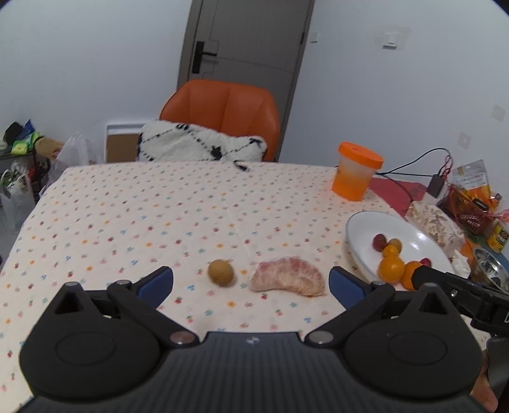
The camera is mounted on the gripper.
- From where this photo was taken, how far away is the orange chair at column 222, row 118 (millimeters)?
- Approximately 888 mm
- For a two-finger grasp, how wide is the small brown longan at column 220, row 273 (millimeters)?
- Approximately 26 mm
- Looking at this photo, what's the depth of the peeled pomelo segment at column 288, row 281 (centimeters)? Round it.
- Approximately 24 cm
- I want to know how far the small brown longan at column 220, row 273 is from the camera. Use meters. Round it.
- Approximately 0.22 m
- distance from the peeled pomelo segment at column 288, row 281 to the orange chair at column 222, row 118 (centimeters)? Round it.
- Approximately 80 cm
